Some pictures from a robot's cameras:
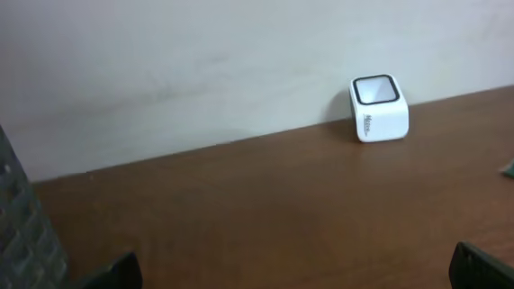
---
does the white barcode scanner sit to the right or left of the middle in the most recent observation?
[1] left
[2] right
2
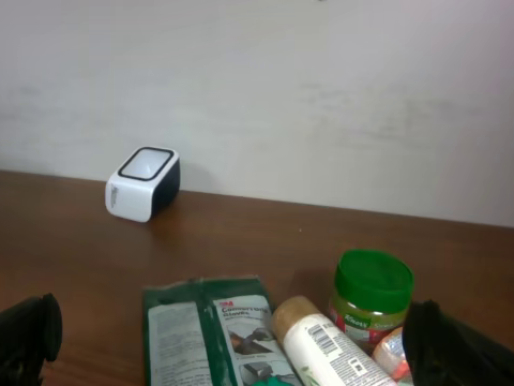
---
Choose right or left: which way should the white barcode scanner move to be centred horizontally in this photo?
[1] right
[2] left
1
